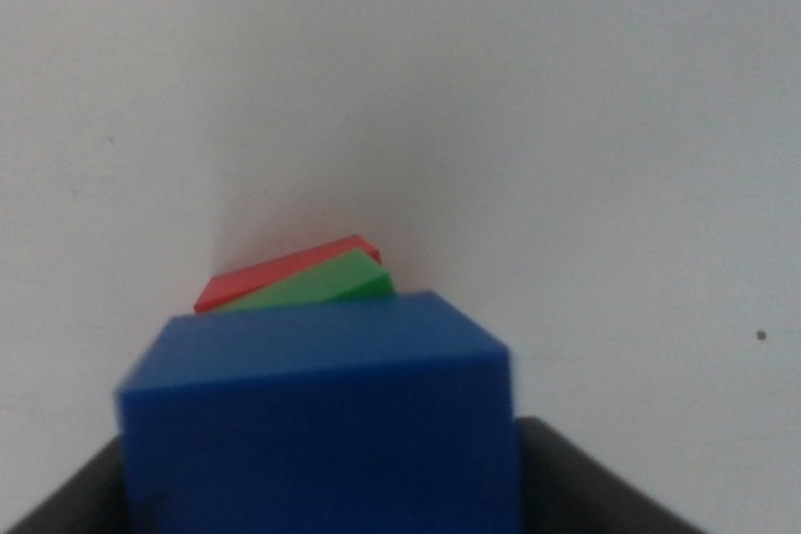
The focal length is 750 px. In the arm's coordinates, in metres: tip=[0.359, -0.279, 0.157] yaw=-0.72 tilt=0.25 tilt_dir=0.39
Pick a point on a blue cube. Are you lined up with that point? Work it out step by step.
Blue cube: pixel (320, 447)
Where the gripper would land: (338, 487)
Offset right in the picture ≈ -0.003 m
Offset up in the picture ≈ 0.013 m
Picture right, in the arm's axes = (cos(yaw), sin(yaw)) = (cos(-0.72), sin(-0.72)) = (0.752, -0.659)
Picture up, in the arm's axes = (-sin(yaw), cos(yaw)) = (0.659, 0.752)
Move = offset right × picture right + offset up × picture up = -0.003 × (0.752, -0.659) + 0.013 × (0.659, 0.752) = (0.006, 0.012) m
New position = tip + move = (0.359, -0.279) + (0.006, 0.012) = (0.365, -0.267) m
Distance to move = √(0.006² + 0.012²) = 0.013 m
Lined up (within 0.02 m)? 0.013 < 0.02, so yes
